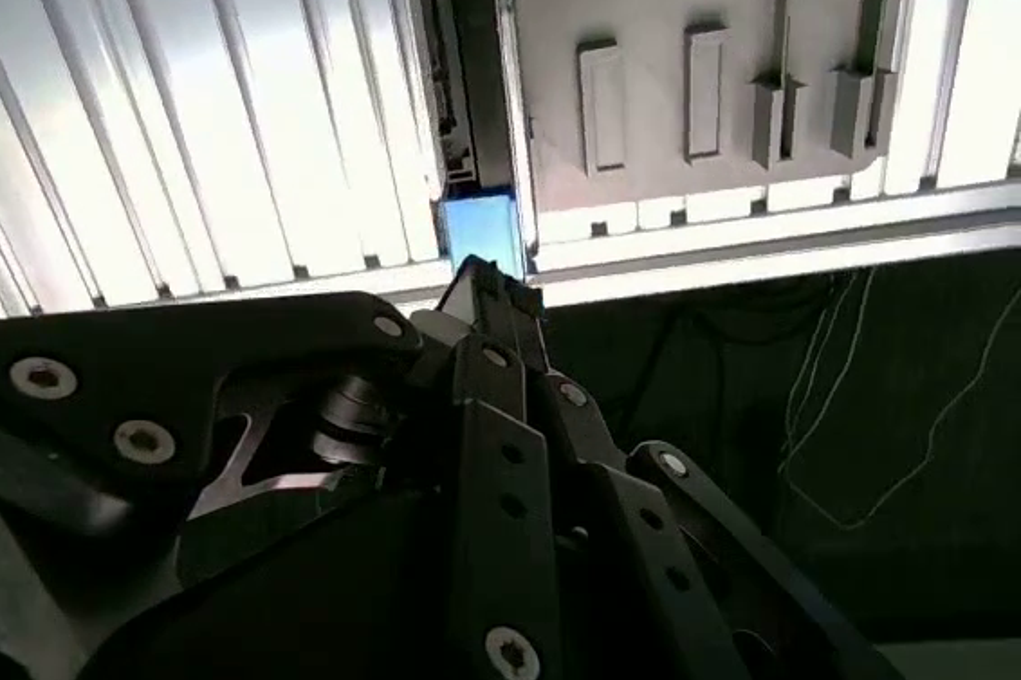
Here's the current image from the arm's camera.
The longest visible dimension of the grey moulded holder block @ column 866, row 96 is 3 cm.
